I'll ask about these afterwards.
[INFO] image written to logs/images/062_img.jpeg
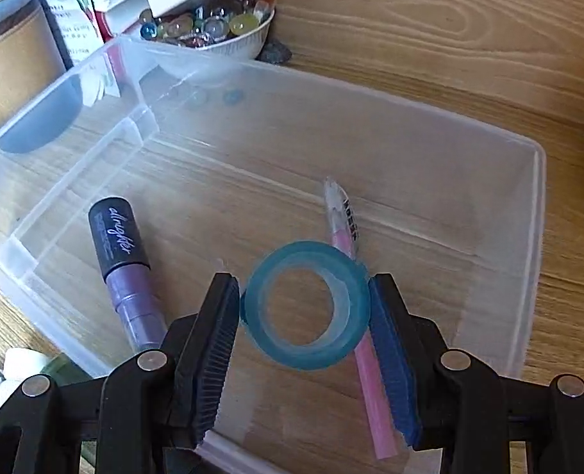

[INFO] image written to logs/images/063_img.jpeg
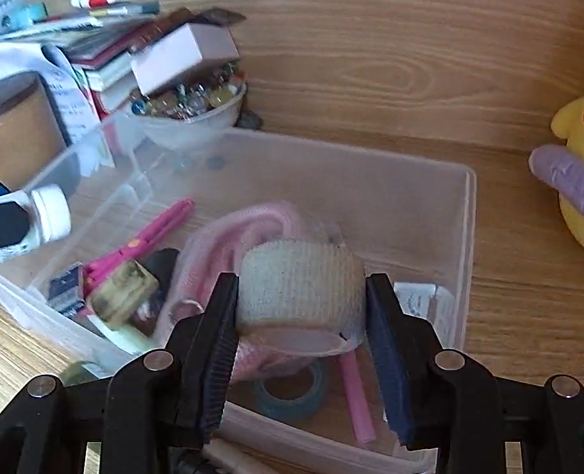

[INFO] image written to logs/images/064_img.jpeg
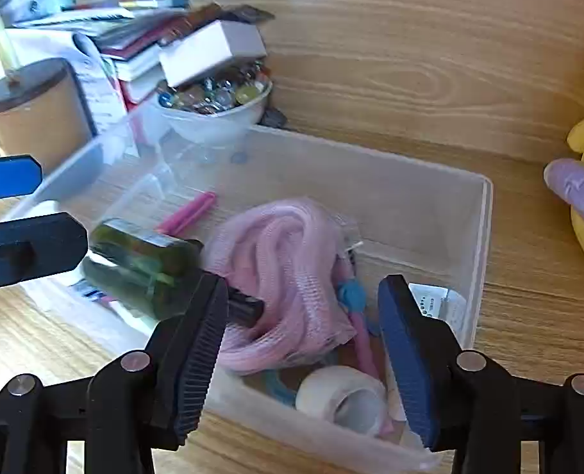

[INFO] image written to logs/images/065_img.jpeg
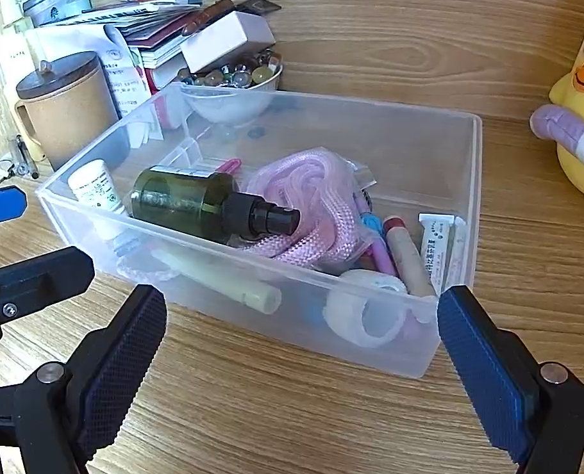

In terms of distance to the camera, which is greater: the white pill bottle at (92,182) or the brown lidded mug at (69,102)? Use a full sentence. As for the white pill bottle at (92,182) and the brown lidded mug at (69,102), the farther away is the brown lidded mug.
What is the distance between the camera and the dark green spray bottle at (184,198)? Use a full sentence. The range from the camera to the dark green spray bottle at (184,198) is 202 mm.
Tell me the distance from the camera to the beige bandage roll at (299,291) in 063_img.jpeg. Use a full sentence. Seen from the camera, the beige bandage roll at (299,291) in 063_img.jpeg lies at a depth of 107 mm.
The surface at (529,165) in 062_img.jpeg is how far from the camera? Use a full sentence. The distance from the camera to the surface at (529,165) in 062_img.jpeg is 147 mm.
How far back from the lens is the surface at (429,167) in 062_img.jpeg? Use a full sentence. The surface at (429,167) in 062_img.jpeg lies at roughly 184 mm from the camera.
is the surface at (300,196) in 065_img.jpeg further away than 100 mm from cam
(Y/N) Y
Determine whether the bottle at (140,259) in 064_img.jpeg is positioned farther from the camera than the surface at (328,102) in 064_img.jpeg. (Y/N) N
